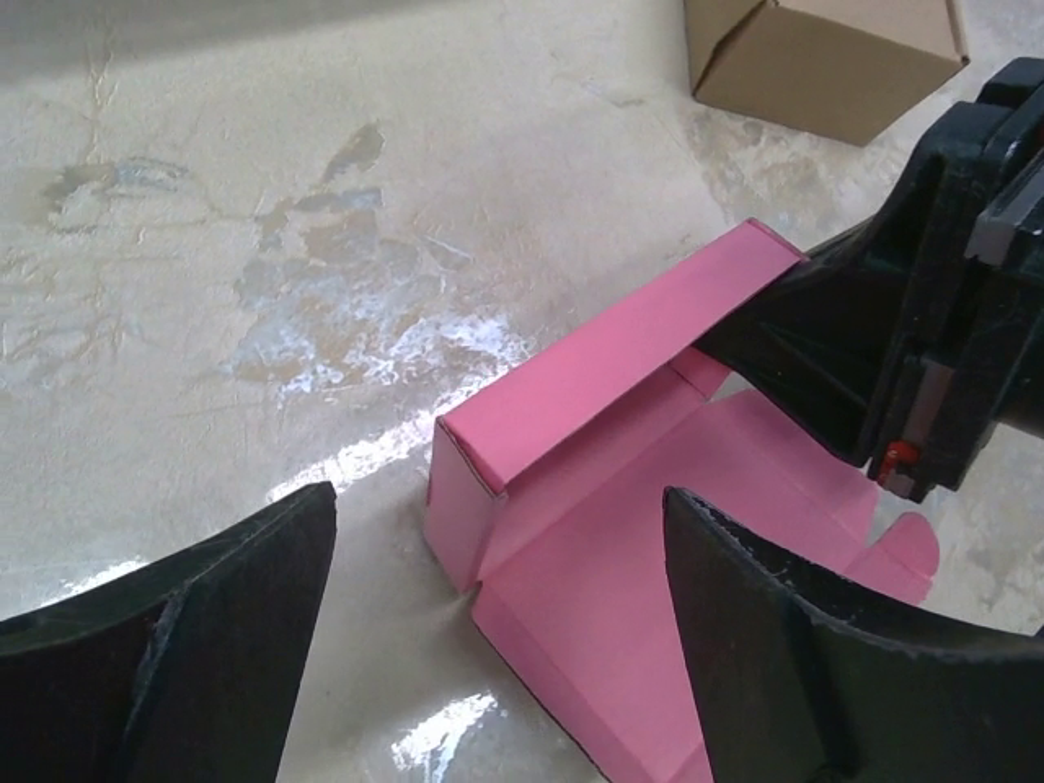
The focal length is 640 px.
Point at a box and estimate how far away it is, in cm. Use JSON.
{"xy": [836, 69], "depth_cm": 29.3}
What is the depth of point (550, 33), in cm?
29.8
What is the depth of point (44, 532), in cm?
18.6
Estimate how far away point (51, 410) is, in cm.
19.5
